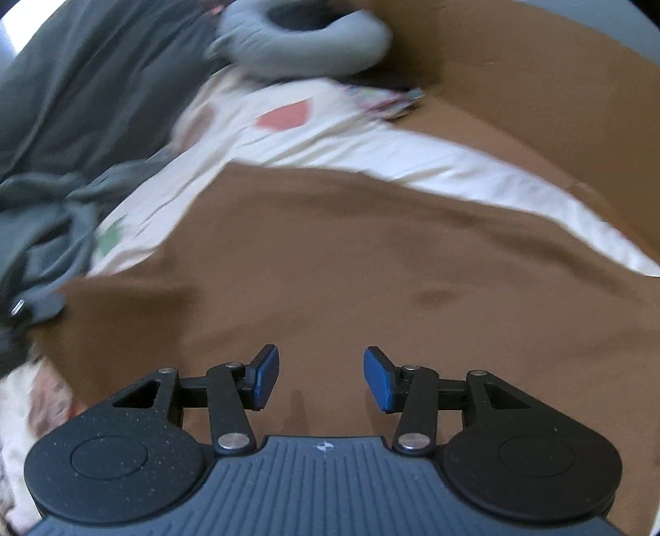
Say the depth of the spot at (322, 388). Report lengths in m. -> 0.216
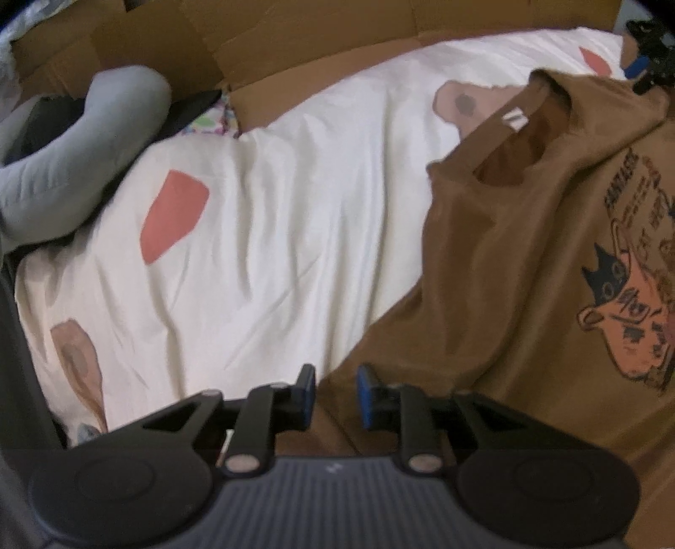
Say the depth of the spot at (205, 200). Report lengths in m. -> 0.224
